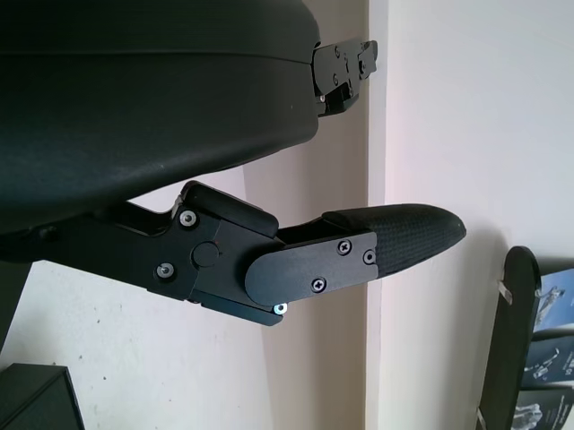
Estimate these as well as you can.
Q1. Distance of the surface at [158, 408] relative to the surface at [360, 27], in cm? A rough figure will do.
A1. 48

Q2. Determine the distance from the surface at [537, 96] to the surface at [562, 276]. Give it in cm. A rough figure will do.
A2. 26

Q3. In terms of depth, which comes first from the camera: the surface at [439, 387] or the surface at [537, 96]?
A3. surface at [537, 96]

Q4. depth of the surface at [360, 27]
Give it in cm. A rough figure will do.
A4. 44

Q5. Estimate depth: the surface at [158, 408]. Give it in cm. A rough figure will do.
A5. 30

